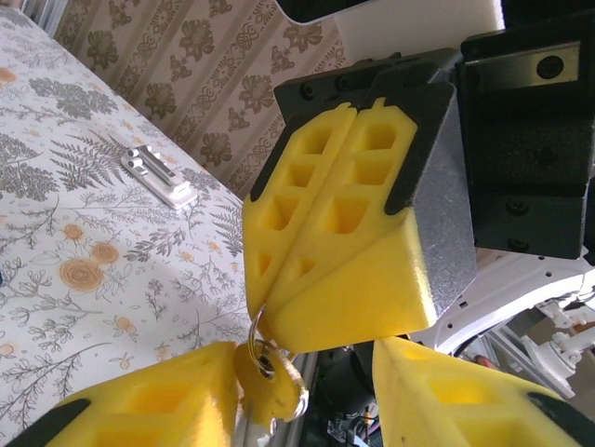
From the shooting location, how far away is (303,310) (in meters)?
0.08

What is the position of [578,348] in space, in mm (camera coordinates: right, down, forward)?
(908, 407, 1171)

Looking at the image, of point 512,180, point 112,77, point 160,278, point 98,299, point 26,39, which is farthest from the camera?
point 112,77

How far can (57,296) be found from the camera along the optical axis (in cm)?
33.0

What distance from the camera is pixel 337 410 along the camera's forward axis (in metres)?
0.44

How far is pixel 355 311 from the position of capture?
8.1 centimetres

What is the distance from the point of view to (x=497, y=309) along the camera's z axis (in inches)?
14.30

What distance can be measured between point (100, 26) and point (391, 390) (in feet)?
2.69

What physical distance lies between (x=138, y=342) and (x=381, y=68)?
343mm

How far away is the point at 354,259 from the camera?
0.07 metres

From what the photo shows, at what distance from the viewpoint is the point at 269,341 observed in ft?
0.27

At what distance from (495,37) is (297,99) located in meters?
0.07

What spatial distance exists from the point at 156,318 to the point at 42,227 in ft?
0.49

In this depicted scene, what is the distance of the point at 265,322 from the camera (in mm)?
79

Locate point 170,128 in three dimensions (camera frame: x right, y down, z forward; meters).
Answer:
(-0.259, -0.191, 0.717)

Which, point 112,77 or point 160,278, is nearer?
point 160,278

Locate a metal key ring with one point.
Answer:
(265, 349)

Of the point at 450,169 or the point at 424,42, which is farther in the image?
the point at 424,42
